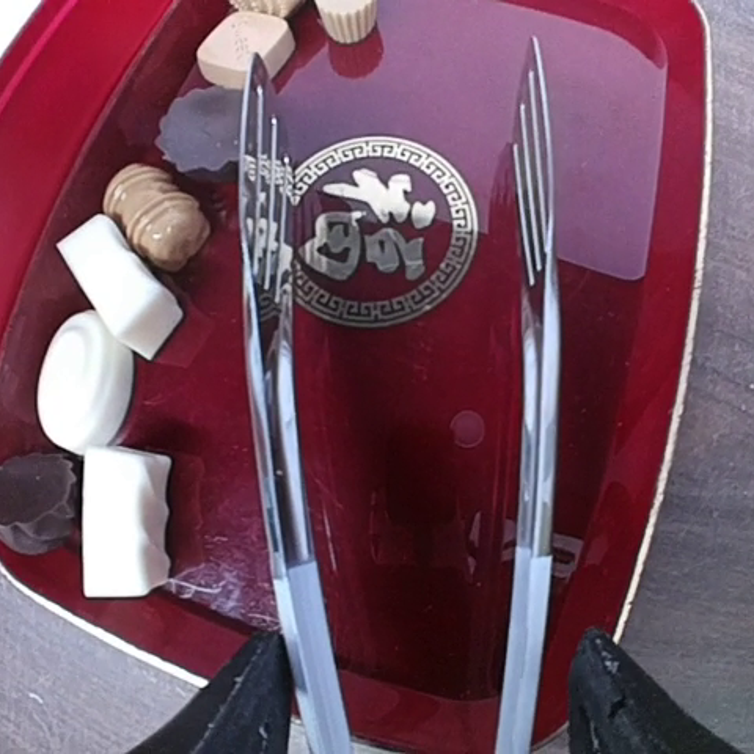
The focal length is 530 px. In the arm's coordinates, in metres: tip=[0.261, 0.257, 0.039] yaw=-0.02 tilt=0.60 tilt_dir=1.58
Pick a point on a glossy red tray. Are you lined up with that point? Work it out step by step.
Glossy red tray: pixel (600, 157)
Where the gripper would land if lowered straight down: (430, 620)
Gap right in the image ~ 0.053 m
Gap up in the image ~ 0.123 m
Image right, in the arm's axes = (cos(yaw), sin(yaw)) = (cos(-0.02), sin(-0.02)) = (1.000, -0.020)
Image up, in the arm's axes = (-sin(yaw), cos(yaw)) = (0.020, 1.000)
Move = gap right * image right + gap up * image up = 0.053 * (1.000, -0.020) + 0.123 * (0.020, 1.000) = (0.055, 0.122) m
Target = tip + move = (0.261, 0.257) + (0.055, 0.122) = (0.316, 0.379) m
Distance to move = sqrt(0.055**2 + 0.122**2) = 0.134 m
Lined up (within 0.02 m)? 0.134 >= 0.02, so no
